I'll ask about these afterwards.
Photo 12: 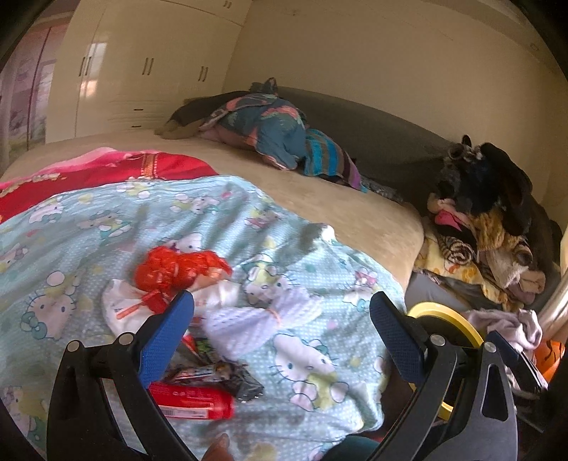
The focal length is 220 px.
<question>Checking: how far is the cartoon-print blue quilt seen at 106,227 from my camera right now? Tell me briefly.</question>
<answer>Approximately 29.5 cm.</answer>
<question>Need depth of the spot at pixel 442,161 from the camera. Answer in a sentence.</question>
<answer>The depth is 116.4 cm.</answer>
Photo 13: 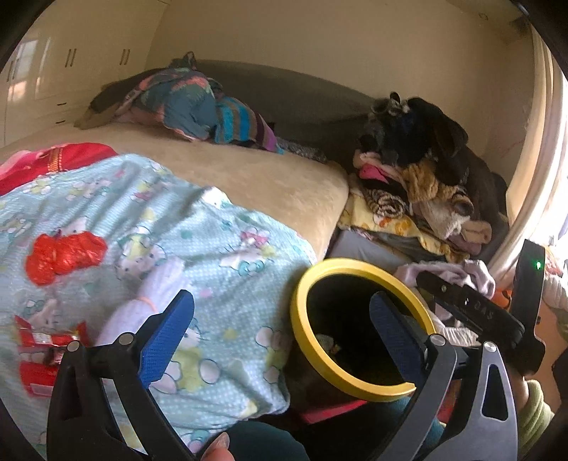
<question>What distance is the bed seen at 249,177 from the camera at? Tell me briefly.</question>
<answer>Roughly 70.6 cm.</answer>
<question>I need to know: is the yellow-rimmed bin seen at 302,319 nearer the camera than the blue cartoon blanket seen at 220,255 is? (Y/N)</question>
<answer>Y</answer>
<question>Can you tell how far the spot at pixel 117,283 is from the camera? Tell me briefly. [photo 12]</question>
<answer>Looks like 19.8 cm.</answer>
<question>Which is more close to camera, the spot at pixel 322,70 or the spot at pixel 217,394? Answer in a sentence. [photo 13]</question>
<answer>Pretty sure it's the spot at pixel 217,394.</answer>
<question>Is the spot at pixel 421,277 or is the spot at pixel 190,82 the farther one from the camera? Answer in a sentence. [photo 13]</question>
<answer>The more distant is the spot at pixel 190,82.</answer>
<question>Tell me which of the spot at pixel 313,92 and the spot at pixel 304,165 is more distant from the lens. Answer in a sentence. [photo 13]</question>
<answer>The more distant is the spot at pixel 313,92.</answer>
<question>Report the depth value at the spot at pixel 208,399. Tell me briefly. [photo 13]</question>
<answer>Roughly 15.8 cm from the viewpoint.</answer>
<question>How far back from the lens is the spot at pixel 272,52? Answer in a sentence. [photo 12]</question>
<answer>It's roughly 194.2 cm from the lens.</answer>
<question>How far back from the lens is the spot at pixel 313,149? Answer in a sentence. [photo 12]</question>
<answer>The depth is 113.0 cm.</answer>
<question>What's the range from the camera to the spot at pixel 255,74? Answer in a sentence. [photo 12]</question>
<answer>The depth is 215.9 cm.</answer>
